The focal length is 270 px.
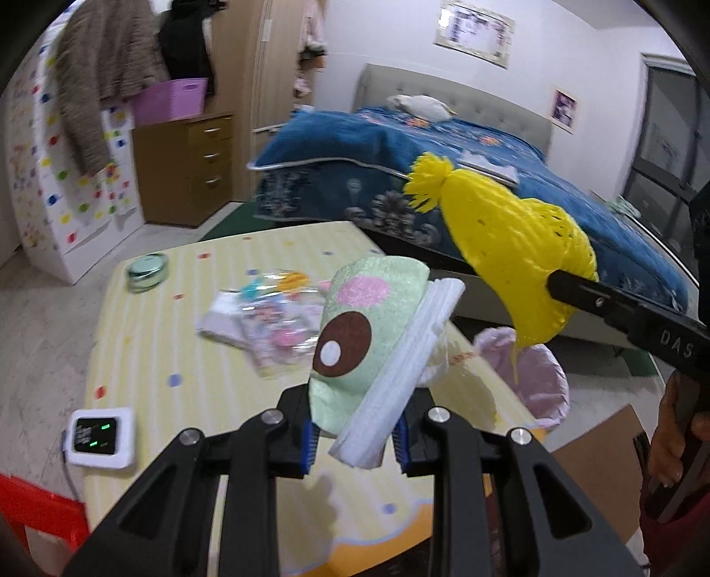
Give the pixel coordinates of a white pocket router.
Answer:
(100,437)

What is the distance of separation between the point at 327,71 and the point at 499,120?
63.93 inches

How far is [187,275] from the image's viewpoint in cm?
33.7

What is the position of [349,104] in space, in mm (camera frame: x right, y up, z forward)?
(-47, 1816, 2062)

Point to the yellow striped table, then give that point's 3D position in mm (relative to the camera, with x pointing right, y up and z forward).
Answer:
[169,355], at (-195, -58, 237)

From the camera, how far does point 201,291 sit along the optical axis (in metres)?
0.317

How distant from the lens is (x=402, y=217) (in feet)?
1.976

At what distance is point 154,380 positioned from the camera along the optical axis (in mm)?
211

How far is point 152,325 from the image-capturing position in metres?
0.261

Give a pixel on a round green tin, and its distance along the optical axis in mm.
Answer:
[147, 271], 297 mm

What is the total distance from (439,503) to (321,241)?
1.416 ft

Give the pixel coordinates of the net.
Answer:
(510, 249)

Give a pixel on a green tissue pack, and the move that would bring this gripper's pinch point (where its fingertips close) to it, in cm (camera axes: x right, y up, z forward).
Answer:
(364, 337), offset (0.4, 2.2, -3.6)

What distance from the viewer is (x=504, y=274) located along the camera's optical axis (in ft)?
0.530

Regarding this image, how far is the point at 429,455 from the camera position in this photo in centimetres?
6.6

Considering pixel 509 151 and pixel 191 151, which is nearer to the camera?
pixel 191 151

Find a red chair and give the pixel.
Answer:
[27,519]

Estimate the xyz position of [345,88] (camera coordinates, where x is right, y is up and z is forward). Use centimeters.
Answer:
(-7.9, 194.2, 196.0)

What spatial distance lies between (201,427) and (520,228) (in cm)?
28.6

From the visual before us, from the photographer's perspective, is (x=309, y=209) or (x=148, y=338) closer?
(x=148, y=338)

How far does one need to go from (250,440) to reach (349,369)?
4.0cm

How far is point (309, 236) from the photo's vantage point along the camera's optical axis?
0.457 m

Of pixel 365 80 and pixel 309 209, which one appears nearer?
pixel 309 209
